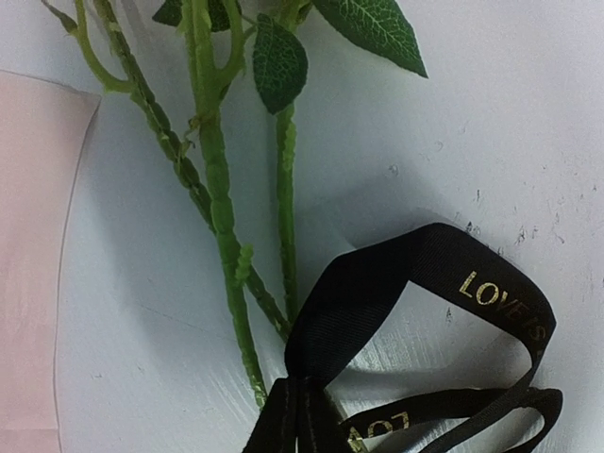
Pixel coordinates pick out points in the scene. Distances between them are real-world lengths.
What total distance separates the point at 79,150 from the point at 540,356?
0.210m

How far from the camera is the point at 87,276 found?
113 mm

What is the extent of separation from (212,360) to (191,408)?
31mm

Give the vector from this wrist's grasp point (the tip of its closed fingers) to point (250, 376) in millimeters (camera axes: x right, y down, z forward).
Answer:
(-20, 7, 24)

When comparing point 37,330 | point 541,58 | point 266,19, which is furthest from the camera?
point 37,330

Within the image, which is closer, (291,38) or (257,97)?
(291,38)

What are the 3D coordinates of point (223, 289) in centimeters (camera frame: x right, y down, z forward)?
(-2.6, 2.2, 11.2)

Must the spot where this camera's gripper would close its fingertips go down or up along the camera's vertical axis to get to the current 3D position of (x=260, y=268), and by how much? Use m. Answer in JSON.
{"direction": "up", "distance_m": 0.037}

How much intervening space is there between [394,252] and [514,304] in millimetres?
57

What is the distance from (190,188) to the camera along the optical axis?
0.349ft

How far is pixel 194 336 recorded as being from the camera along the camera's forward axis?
11.6 cm

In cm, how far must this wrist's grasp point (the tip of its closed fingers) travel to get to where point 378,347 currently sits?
3.7

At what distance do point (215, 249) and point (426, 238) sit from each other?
7.2cm

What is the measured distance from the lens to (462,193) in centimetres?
10.5

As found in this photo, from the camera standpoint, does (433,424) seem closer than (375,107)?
No

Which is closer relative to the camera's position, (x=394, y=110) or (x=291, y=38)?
(x=291, y=38)

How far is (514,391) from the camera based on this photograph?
0.108 m

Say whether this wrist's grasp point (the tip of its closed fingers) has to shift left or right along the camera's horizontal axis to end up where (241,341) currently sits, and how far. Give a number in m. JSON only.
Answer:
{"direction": "left", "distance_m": 0.022}

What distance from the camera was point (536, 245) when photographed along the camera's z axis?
107mm

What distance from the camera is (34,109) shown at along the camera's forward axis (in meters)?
0.102

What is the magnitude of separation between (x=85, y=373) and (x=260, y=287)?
10.1 centimetres

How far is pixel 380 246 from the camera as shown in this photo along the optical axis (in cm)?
10.7

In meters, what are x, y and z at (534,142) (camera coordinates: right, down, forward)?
(0.093, -0.033, 0.100)

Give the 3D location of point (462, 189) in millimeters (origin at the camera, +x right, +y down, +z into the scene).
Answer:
(59, -13, 104)

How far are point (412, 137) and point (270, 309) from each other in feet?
0.253

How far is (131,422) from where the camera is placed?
0.126 m

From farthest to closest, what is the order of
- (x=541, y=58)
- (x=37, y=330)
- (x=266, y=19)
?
(x=37, y=330) → (x=541, y=58) → (x=266, y=19)
